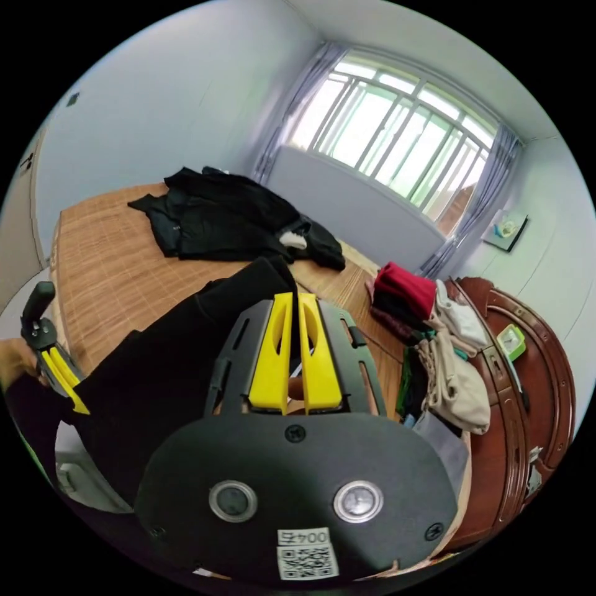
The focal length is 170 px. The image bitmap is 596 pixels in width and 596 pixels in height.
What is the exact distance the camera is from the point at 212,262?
537mm

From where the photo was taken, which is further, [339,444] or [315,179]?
[315,179]

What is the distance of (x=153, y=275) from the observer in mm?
389

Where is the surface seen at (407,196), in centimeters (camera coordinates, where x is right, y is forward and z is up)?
(122.0, 151.3, 120.6)

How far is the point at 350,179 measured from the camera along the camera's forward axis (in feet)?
5.21

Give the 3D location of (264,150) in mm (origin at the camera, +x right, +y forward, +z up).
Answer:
(-452, 1670, 1940)

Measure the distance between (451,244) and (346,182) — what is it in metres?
1.36

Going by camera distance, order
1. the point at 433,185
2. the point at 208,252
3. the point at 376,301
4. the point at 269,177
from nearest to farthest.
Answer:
the point at 208,252 < the point at 376,301 < the point at 433,185 < the point at 269,177

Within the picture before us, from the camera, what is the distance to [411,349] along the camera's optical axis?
60.5 centimetres

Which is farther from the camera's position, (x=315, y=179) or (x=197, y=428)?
(x=315, y=179)

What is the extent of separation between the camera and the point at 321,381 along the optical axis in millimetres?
66

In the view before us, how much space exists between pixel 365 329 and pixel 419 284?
1.058 feet

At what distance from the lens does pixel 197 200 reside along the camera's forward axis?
63.8 cm

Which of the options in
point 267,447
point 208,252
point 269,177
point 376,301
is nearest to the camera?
point 267,447

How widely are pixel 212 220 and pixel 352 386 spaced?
2.424ft

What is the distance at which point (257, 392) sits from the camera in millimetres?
62

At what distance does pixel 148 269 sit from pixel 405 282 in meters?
0.89

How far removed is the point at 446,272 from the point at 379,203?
3.601 ft

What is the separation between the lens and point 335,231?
1901 millimetres

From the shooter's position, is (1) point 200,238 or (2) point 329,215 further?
(2) point 329,215

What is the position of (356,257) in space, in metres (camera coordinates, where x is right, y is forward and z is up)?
(0.400, 1.168, 0.327)

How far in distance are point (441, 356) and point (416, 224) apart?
1704mm

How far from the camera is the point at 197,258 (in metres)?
0.51
